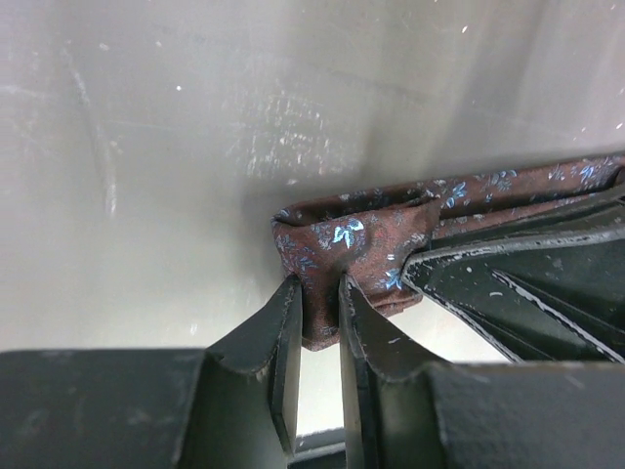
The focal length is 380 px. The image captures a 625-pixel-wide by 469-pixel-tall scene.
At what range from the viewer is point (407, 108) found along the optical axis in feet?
0.511

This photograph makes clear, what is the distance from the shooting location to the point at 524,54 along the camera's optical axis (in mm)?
169

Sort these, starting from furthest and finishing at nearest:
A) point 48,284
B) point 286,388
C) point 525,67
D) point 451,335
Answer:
point 451,335, point 525,67, point 48,284, point 286,388

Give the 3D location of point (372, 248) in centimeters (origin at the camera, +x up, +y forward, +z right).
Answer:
(-0.5, 14.4, 2.1)

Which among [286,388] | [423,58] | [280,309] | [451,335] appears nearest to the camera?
[286,388]

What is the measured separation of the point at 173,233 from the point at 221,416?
0.106m

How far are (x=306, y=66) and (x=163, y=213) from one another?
72mm

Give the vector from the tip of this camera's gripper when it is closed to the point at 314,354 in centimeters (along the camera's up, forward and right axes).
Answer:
(-4.0, 4.2, -0.2)

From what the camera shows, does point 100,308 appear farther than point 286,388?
Yes

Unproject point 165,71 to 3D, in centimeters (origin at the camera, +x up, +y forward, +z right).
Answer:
(5.0, 11.7, -4.7)

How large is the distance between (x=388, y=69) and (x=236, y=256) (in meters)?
0.093

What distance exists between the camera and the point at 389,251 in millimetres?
150

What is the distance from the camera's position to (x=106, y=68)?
0.110 metres

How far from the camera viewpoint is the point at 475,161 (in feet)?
0.598

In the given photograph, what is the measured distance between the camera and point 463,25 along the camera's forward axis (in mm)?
151

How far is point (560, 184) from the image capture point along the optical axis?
0.675 feet

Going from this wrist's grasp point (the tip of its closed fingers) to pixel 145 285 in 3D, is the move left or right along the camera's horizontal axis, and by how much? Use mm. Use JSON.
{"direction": "left", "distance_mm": 65}

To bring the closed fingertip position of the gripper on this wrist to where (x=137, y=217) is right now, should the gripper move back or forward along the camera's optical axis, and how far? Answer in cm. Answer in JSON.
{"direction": "back", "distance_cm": 1.9}

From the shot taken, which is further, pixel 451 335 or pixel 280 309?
pixel 451 335

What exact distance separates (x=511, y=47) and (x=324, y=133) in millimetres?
94

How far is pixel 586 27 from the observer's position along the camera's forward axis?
0.177m

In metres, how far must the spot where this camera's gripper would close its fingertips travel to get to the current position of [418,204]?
0.055

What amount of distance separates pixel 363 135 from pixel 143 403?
137 mm

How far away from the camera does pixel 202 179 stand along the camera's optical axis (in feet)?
0.440

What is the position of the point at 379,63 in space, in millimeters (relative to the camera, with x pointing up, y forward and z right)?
(65, 143, 23)

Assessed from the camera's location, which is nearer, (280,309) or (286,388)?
(286,388)

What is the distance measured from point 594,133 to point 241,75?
7.78 inches
